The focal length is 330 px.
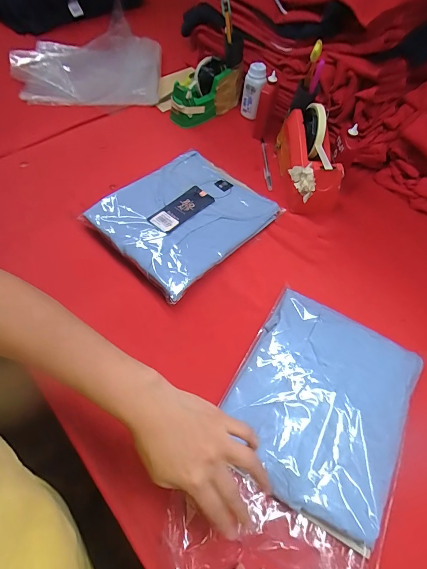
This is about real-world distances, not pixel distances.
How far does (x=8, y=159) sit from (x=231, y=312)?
49.9 cm

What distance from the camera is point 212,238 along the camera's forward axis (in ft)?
1.696

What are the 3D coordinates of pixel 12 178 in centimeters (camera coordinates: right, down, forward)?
(-36.1, -19.1, 59.0)

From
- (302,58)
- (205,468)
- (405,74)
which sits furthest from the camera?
(302,58)

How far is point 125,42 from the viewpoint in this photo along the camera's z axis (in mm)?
844

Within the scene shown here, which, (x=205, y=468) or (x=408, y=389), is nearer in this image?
(x=205, y=468)

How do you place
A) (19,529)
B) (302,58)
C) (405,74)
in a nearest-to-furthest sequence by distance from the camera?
1. (19,529)
2. (405,74)
3. (302,58)

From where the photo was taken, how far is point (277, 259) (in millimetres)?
533

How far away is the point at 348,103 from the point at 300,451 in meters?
0.594

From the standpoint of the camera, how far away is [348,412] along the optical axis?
15.26 inches

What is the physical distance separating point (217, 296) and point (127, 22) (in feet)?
2.803

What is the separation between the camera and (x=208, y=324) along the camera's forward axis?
0.463 m

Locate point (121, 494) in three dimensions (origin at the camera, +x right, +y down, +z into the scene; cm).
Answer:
(-10.1, 23.2, 36.2)

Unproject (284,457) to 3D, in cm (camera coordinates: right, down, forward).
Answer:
(7.8, 19.2, 36.2)

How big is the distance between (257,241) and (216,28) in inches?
23.55

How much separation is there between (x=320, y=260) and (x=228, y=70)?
18.28 inches

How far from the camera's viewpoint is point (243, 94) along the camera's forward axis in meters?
0.685

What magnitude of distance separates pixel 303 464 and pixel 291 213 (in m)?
0.401

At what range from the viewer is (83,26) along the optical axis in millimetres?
779

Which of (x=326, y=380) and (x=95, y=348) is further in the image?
(x=326, y=380)

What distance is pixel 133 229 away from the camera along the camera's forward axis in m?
0.499

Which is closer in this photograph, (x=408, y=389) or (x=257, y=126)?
(x=408, y=389)

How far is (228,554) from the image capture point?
337mm
